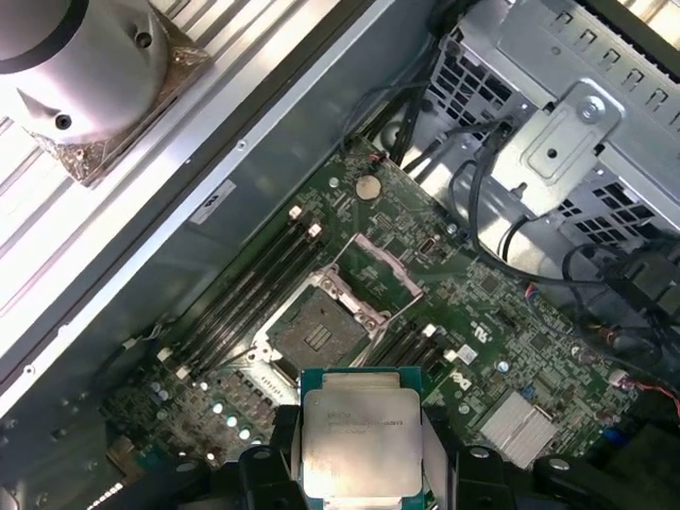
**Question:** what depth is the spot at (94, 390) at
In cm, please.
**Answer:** Around 29.1cm.

